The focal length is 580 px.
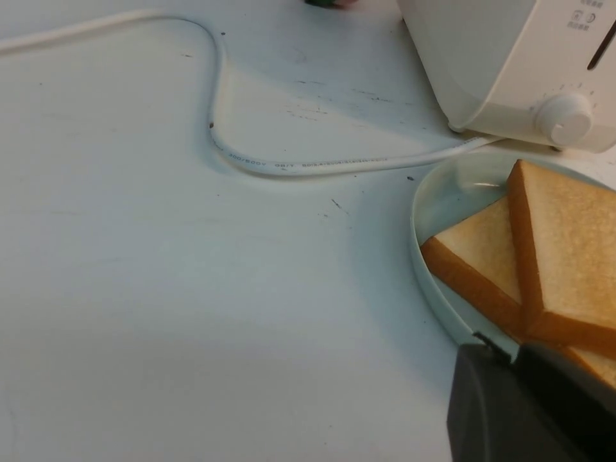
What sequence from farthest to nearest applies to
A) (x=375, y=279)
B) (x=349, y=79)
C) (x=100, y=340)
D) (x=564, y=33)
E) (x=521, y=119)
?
1. (x=349, y=79)
2. (x=521, y=119)
3. (x=564, y=33)
4. (x=375, y=279)
5. (x=100, y=340)

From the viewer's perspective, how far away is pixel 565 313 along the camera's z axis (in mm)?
257

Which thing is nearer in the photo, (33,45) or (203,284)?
(203,284)

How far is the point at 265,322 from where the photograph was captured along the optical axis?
0.828 ft

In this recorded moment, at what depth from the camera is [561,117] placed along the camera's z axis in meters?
0.359

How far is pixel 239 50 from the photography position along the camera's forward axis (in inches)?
16.23

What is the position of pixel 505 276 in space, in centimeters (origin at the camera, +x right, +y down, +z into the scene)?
(9.5, 2.2, 28.7)

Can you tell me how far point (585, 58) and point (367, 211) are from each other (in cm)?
15.9

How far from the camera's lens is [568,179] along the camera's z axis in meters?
0.337

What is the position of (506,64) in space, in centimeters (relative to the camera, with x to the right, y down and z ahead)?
(11.6, -9.7, 34.8)

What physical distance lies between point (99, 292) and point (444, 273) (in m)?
0.166

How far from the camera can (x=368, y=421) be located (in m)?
0.233

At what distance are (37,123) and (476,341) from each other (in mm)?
244

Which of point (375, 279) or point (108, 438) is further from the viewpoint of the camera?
point (375, 279)

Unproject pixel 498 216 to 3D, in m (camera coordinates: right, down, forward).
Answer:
(0.103, -0.008, 0.321)

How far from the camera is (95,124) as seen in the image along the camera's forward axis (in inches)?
12.28

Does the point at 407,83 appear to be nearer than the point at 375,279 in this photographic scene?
No

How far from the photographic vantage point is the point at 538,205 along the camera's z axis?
1.025 ft

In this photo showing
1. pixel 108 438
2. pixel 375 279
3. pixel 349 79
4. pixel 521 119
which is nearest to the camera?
pixel 108 438

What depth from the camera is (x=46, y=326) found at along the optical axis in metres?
0.221

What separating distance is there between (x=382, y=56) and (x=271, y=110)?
0.143 metres

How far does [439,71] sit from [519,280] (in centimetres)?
18.1

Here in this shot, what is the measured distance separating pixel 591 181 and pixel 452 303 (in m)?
0.150
